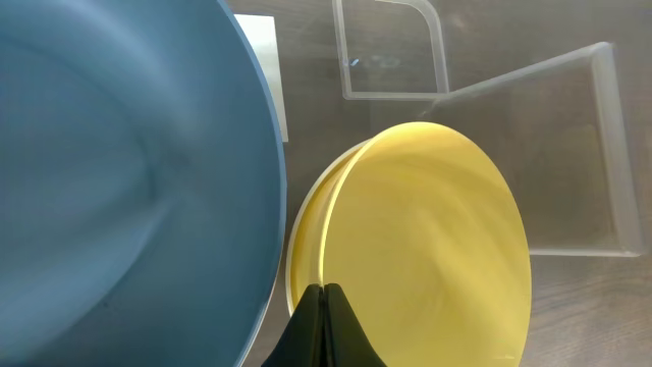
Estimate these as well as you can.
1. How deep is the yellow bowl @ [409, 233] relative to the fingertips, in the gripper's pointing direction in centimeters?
6.2
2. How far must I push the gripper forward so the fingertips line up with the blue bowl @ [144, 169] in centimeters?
5.5
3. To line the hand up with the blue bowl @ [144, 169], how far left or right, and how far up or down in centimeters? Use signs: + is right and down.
-7.5, -1.7
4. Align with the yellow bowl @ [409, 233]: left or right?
right
